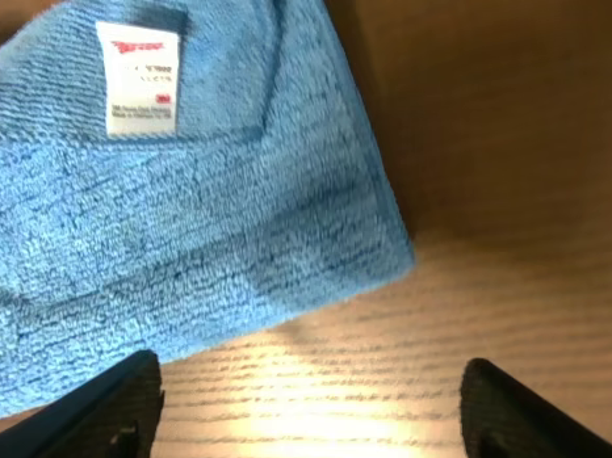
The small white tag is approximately 2 cm in width.
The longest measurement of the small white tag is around 3 cm.
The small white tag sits 12 cm from the camera.
